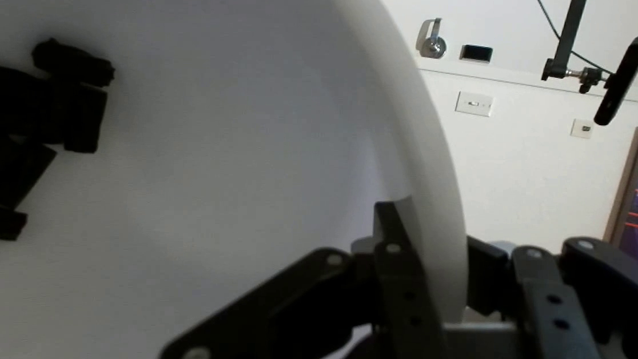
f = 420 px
In terms of distance to the camera, which is greater: point [298, 298] or point [474, 167]?
(1) point [474, 167]
(2) point [298, 298]
(1)
Measure point [474, 167] to point [452, 15], straight line.
(1) 2 feet
(2) 1 foot
(1)
Tell me how far it is between point [298, 298] and point [499, 162].
(1) 5 feet
(2) 1 foot
(3) 2 feet
(1)
Is point [586, 216] nearer the camera than point [465, 59], or is it the reverse?
(1) point [586, 216]
(2) point [465, 59]
(1)
So which is further, point [609, 163] or point [452, 15]?
(1) point [609, 163]
(2) point [452, 15]
(2)
Give the depth of point [499, 162] relative to the camera.
(1) 5 feet
(2) 9 feet
(3) 29 feet
(4) 16 feet
(1)
